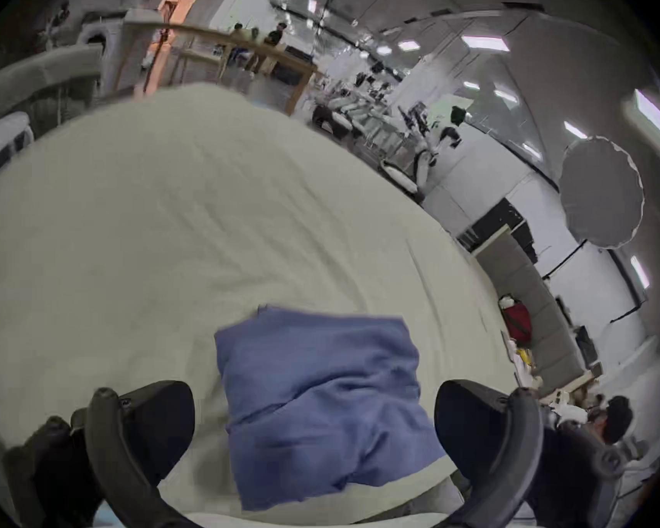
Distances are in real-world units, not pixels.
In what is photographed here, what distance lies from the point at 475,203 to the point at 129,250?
350.3 centimetres

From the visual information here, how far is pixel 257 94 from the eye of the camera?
2.985 m

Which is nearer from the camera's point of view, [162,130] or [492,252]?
[162,130]

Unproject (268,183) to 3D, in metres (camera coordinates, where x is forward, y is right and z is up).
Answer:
(0.402, -0.118, 0.160)

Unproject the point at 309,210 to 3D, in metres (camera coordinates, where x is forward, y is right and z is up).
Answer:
(0.423, -0.040, 0.107)

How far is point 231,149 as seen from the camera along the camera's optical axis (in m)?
0.408

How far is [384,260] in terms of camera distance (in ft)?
1.559

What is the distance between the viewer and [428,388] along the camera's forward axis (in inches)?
12.16

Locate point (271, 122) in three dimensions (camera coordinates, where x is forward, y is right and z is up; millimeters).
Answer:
(692, -207, 534)

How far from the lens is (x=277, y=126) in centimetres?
68.5

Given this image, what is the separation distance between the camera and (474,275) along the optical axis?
1106 mm

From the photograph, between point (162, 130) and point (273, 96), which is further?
point (273, 96)

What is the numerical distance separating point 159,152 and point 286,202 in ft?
0.853

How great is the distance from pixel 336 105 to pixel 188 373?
12.957 feet

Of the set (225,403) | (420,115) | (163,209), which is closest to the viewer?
(225,403)

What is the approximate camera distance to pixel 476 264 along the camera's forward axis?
140.5 centimetres

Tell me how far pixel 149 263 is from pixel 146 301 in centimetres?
4.4

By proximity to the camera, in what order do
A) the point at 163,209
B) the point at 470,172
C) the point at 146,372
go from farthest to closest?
the point at 470,172, the point at 163,209, the point at 146,372

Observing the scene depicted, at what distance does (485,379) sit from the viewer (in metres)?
0.462

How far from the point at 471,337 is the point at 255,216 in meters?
0.663

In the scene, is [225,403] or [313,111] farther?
[313,111]

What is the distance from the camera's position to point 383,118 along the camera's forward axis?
11.869 feet

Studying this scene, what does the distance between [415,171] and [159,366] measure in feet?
9.878
